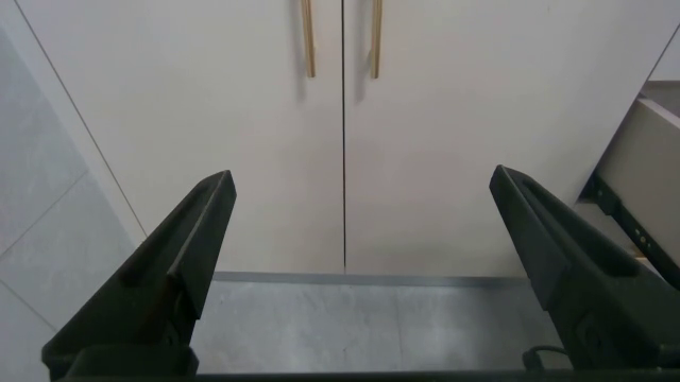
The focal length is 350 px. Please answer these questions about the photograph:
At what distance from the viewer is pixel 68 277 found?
581mm

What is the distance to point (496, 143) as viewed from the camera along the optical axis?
0.556m

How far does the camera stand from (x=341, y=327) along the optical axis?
83.9 centimetres

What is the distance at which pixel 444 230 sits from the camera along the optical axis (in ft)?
2.302

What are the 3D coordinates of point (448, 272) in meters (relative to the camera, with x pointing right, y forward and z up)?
(0.255, 0.797, -0.179)

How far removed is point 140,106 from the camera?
0.530m

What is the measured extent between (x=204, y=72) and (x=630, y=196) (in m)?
0.668

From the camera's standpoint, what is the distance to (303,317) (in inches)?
33.81

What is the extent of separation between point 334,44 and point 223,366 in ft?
2.325

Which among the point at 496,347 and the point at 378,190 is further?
the point at 496,347

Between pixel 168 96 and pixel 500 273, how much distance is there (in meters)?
0.761

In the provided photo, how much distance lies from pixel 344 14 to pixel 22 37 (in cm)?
44.2

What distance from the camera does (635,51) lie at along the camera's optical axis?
1.482 feet

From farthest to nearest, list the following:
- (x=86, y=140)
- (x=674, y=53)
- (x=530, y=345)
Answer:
(x=530, y=345) > (x=86, y=140) > (x=674, y=53)

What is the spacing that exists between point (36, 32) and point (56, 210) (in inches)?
10.53

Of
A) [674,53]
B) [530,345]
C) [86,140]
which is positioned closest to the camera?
[674,53]

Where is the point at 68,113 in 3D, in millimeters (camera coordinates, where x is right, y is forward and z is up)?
(-429, 540, 130)

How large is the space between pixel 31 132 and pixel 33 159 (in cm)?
4.1

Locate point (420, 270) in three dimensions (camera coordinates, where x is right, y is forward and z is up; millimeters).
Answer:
(187, 795, -173)

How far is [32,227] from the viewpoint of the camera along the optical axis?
51.1cm

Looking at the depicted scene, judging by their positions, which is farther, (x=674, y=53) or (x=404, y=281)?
(x=404, y=281)

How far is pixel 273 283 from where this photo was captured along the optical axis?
0.931 metres

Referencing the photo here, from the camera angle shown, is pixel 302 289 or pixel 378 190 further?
pixel 302 289
